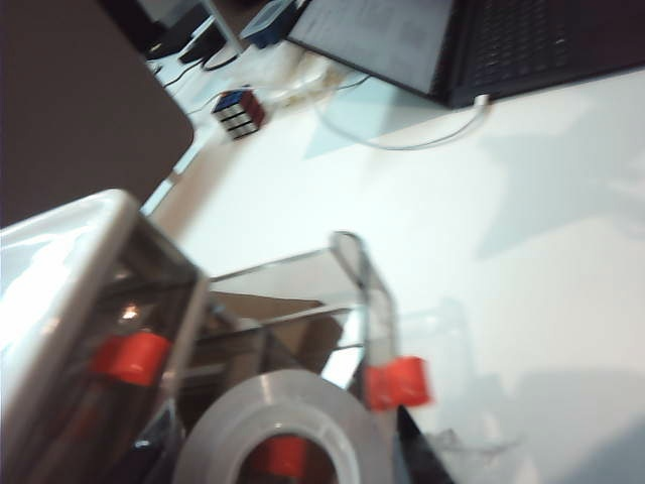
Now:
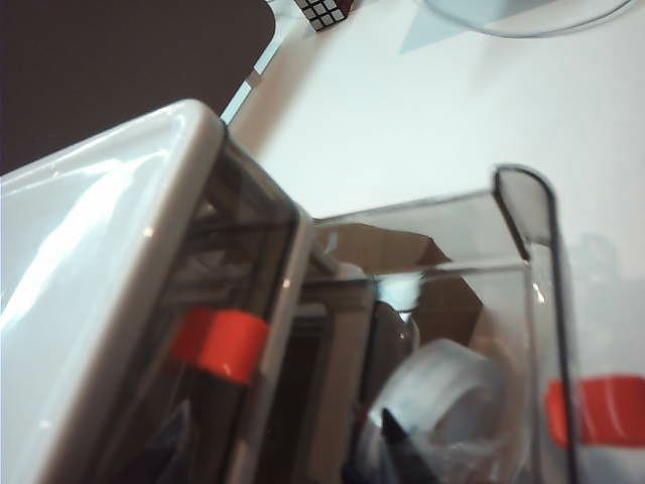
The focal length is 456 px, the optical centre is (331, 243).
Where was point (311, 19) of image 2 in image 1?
[229, 129]
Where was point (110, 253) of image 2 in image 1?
[47, 294]
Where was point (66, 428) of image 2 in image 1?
[12, 407]
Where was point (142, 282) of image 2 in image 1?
[71, 312]
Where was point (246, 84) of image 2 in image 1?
[166, 182]
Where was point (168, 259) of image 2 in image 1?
[92, 298]
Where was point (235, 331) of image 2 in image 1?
[140, 347]
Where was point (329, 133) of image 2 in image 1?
[242, 224]
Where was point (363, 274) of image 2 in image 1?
[255, 325]
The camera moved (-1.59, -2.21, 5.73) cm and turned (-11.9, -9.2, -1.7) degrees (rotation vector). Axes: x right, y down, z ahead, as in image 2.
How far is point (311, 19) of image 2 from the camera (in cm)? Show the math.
Match in image 1: (229, 129)
Lens distortion: small
Corrected for the turn = (229, 129) rotated by (11.9, 9.2, 1.7) degrees = (304, 23)
Shift in x = 304 - 311 = -7 px, too small to triangulate
Estimated depth ≈ 69.4 cm
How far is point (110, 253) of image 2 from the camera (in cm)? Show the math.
Match in image 1: (47, 294)
Lens distortion: small
Corrected for the turn = (47, 294) rotated by (11.9, 9.2, 1.7) degrees = (140, 192)
Shift in y = 192 - 253 = -61 px
Pixels from centre = 192 - 243 = -51 px
Depth = (focal length * move down - pixels from centre * move ahead) / shift = (456 * (-2.21) - (-51) * 5.73) / (-61) = (-1007.76 - (-292.23)) / (-61) = -715.53 / (-61) = 11.7 cm
